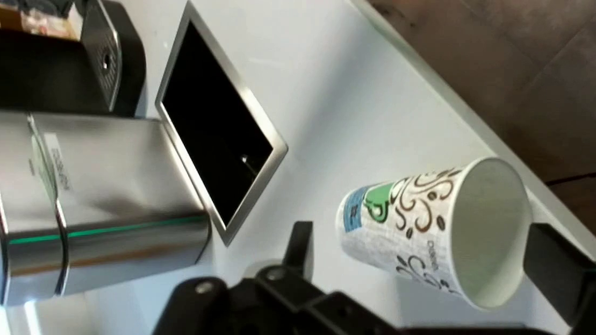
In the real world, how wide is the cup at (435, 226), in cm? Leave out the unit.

7.0

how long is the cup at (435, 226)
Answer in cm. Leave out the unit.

11.0

